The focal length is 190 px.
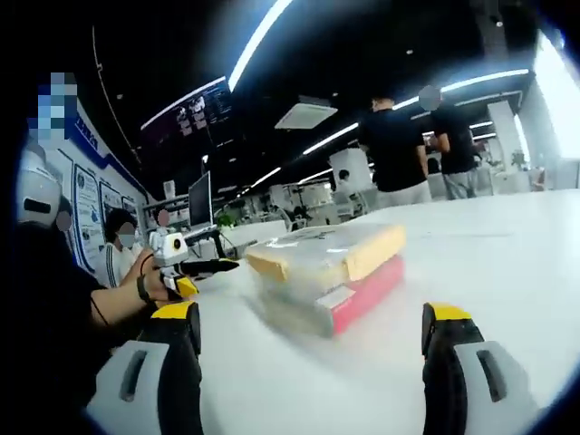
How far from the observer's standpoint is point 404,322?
6.62 inches

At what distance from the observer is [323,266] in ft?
0.565

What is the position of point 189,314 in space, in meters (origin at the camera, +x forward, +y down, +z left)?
(0.083, 0.052, 0.066)

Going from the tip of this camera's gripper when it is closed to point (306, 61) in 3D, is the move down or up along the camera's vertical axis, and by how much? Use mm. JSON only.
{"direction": "up", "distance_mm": 2175}

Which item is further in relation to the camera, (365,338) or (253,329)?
(253,329)

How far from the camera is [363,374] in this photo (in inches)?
4.61

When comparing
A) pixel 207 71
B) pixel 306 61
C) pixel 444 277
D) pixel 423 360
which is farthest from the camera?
pixel 306 61

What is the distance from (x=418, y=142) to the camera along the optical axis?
3.718 ft

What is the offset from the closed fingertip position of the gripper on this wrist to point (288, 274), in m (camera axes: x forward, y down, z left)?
(0.066, 0.000, 0.031)

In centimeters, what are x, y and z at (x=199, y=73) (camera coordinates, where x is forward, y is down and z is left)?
(149.0, -173.6, 127.6)

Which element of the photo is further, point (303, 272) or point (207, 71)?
point (207, 71)

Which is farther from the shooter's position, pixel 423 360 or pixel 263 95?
pixel 263 95

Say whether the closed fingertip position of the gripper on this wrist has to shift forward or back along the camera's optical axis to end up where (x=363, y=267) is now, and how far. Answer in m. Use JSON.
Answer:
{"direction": "forward", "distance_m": 0.063}

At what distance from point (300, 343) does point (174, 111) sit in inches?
41.69

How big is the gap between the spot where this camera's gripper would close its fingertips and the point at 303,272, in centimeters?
5.7

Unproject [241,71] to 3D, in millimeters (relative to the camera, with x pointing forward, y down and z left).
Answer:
(1515, -1619, 717)

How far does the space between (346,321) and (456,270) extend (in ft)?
0.628

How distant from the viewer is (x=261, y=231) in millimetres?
2119

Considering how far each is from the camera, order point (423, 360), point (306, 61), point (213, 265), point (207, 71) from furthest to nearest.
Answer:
point (306, 61) → point (207, 71) → point (213, 265) → point (423, 360)

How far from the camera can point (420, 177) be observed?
117.5cm

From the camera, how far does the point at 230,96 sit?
0.683 metres

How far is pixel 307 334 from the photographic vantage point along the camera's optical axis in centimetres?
19.3

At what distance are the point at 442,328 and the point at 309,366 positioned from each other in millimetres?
131

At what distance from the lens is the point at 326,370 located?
133mm

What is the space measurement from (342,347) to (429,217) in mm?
631

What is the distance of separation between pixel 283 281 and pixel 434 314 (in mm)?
156

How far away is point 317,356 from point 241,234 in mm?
2044
